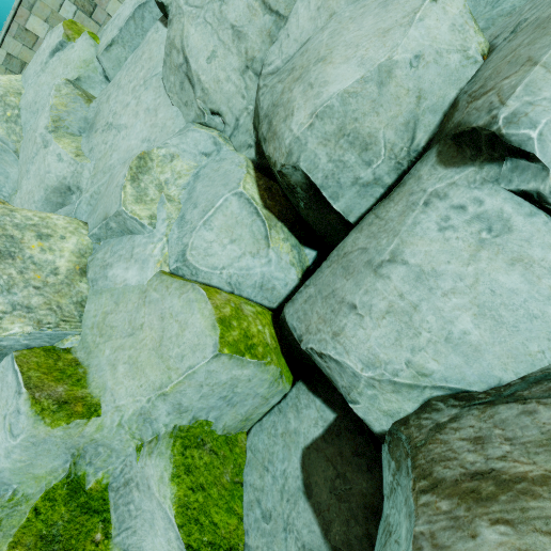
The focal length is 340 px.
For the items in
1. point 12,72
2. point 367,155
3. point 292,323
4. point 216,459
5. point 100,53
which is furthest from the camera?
point 12,72

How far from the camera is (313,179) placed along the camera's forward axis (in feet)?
9.17

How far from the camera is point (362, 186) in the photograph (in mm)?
2857

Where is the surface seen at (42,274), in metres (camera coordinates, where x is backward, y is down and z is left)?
(-3.49, -0.01, 2.50)

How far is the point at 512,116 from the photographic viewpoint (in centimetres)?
181

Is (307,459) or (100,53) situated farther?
(100,53)

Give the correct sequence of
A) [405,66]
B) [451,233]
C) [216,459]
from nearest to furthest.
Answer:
1. [451,233]
2. [405,66]
3. [216,459]

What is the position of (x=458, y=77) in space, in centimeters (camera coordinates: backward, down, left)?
(-243, -140, -128)

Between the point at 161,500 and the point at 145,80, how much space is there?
566 centimetres

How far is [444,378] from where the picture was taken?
7.03ft

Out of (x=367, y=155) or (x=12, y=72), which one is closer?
(x=367, y=155)

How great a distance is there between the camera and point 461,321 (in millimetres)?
2086

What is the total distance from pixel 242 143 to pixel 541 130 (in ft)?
10.1

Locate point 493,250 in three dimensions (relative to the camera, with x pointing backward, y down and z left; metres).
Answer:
(-2.04, -0.15, -1.24)

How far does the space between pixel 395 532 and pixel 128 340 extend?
254cm

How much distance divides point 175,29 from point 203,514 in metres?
5.60

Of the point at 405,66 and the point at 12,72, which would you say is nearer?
the point at 405,66

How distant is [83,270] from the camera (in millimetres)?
3841

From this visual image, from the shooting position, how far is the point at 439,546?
5.02ft

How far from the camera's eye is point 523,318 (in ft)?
6.52

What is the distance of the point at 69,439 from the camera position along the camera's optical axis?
115 inches

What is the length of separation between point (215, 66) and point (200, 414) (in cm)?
414
